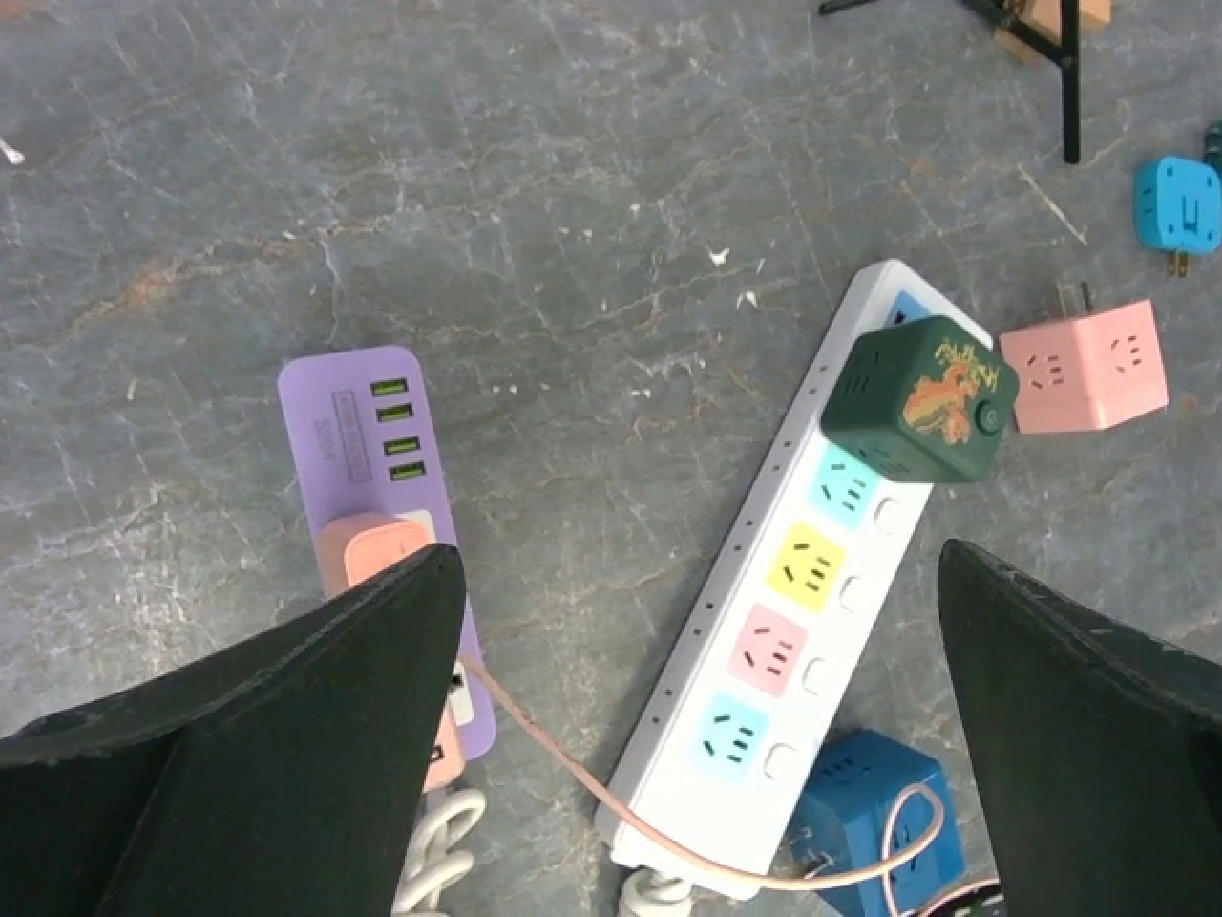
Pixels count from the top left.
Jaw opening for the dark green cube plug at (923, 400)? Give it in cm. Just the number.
7.4

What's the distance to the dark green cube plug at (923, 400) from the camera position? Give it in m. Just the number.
0.334

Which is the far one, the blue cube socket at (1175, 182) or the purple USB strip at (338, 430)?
blue cube socket

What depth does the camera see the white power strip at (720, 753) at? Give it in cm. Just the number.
35.8

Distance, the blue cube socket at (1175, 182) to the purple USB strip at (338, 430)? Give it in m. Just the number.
0.511

